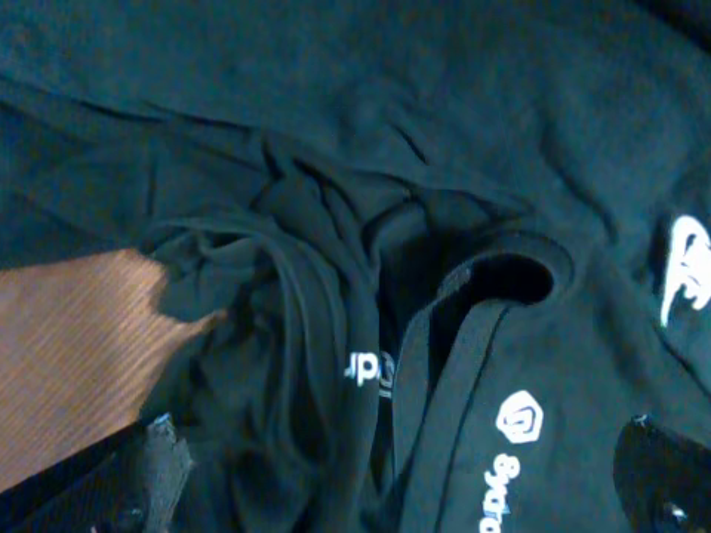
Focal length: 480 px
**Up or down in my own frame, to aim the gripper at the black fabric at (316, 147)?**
Up

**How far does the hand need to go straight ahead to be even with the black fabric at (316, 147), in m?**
0.140 meters

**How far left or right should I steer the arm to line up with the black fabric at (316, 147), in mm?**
Left by 37 millimeters

